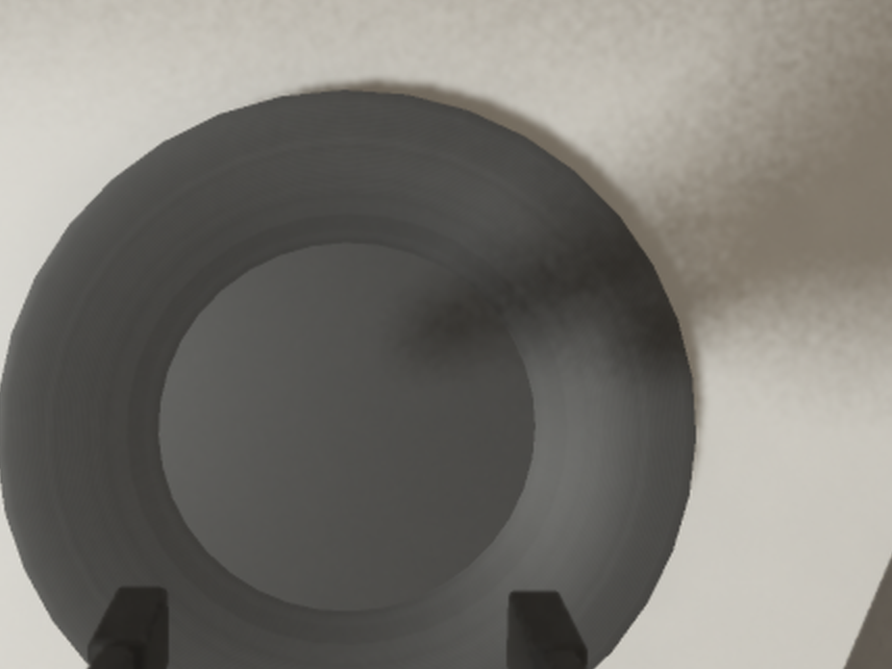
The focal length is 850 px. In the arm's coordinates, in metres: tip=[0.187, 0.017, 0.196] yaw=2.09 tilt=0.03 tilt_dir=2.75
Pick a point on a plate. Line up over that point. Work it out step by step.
Plate: at (347, 422)
Spot straight below the gripper: (329, 420)
Error right in the picture ≈ 0.004 m
Error up in the picture ≈ 0.000 m
Picture right, in the arm's axes = (cos(yaw), sin(yaw)) = (cos(2.09), sin(2.09)) = (-0.496, 0.868)
Picture up, in the arm's axes = (-sin(yaw), cos(yaw)) = (-0.868, -0.496)
Move = error right × picture right + error up × picture up = 0.004 × (-0.496, 0.868) + 0.000 × (-0.868, -0.496) = (-0.002, 0.003) m
Target = tip + move = (0.187, 0.017) + (-0.002, 0.003) = (0.185, 0.020) m
Distance to move = √((-0.002)² + 0.003²) = 0.004 m
Lined up before moving (within 0.02 m)? 0.004 < 0.02, so yes
